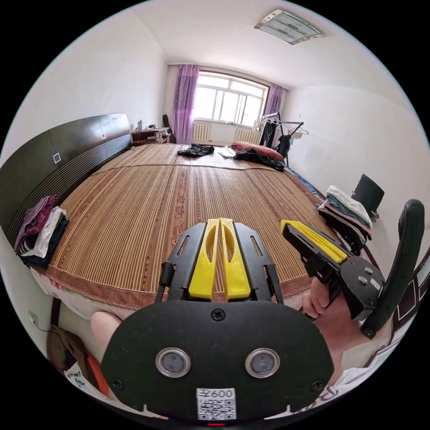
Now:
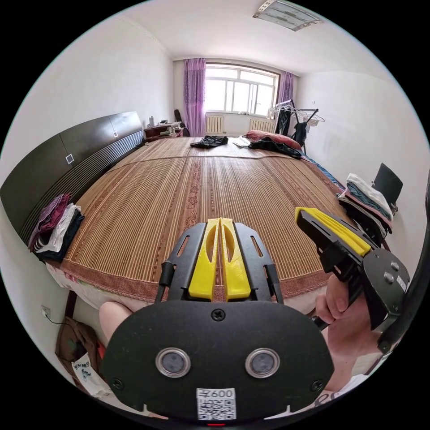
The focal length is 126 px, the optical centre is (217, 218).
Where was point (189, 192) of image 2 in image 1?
[176, 202]
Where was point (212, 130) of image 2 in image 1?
[198, 138]
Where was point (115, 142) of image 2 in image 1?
[102, 144]
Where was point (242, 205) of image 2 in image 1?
[228, 215]
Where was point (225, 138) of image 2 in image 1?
[211, 147]
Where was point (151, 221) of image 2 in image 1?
[138, 229]
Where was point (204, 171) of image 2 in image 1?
[191, 180]
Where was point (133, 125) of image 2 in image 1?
[121, 128]
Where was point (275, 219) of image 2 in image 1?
[258, 229]
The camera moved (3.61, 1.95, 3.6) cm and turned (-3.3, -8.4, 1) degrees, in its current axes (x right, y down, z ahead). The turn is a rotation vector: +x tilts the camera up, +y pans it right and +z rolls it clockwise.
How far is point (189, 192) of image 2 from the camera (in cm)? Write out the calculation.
In image 1: (176, 202)
Lens distortion: small
Corrected for the turn = (176, 202) rotated by (3.3, 8.4, -1) degrees = (195, 196)
Shift in x = 195 - 189 = 6 px, too small to triangulate
Depth by eye ~ 103.1 cm
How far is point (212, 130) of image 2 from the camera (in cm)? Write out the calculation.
In image 1: (198, 138)
Lens distortion: too large to triangulate
Depth by eye ~ 591.0 cm
